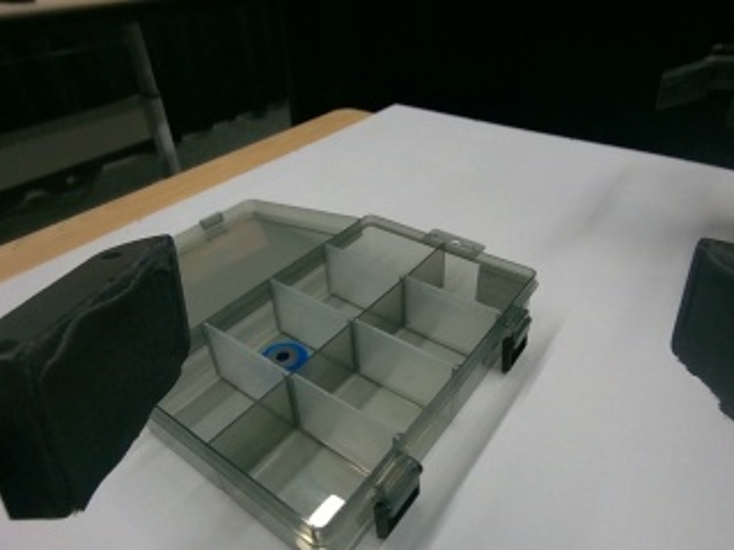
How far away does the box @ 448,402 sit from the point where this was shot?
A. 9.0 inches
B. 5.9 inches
A. 9.0 inches
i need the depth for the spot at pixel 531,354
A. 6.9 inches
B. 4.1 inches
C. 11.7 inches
C. 11.7 inches
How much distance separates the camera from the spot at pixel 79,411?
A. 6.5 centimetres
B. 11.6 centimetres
A. 6.5 centimetres
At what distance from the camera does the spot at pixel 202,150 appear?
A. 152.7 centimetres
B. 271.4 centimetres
B. 271.4 centimetres
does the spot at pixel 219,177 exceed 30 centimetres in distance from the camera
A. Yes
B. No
A. Yes
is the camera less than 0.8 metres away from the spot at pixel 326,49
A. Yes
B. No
B. No
